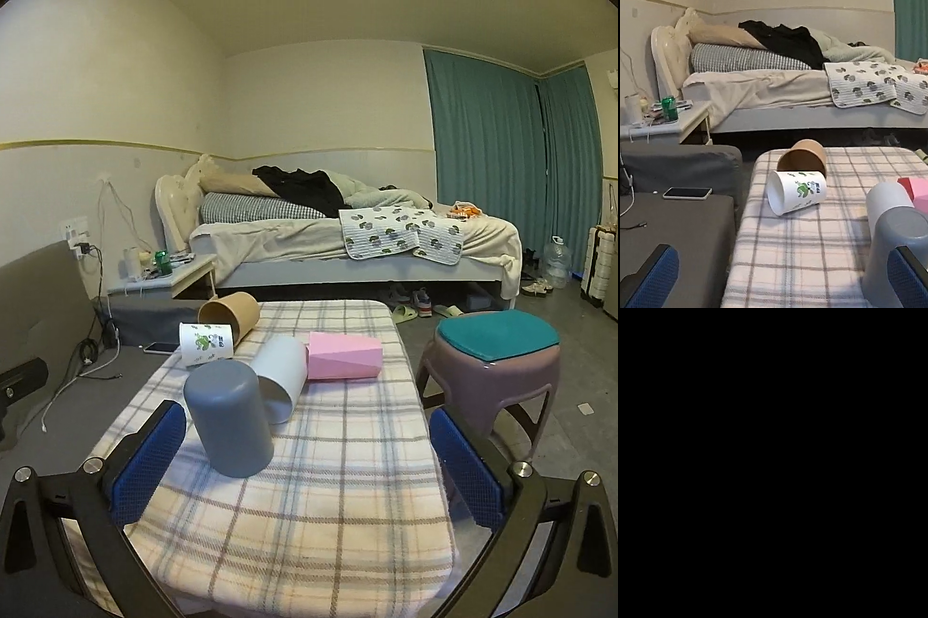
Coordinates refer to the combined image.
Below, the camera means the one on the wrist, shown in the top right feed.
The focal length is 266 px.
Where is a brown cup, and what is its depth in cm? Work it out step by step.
Position in the image: (802, 154)
Edge pixels: (784, 153), (826, 159)
Span in the image = √((826 − 784)² + (159 − 153)²) = 42 px
Actual span ≈ 7.5 cm
Distance from the camera = focal length × actual span ÷ span in the image = 266 × 7.5 ÷ 42 = 47.5 cm
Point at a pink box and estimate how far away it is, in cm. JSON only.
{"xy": [927, 195], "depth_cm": 36.2}
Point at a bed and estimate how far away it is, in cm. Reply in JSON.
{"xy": [813, 93], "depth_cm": 150.8}
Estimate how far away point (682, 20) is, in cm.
168.9
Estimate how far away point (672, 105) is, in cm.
104.3
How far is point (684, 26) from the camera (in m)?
1.675
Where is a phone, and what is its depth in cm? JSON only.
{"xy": [686, 193], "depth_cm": 86.1}
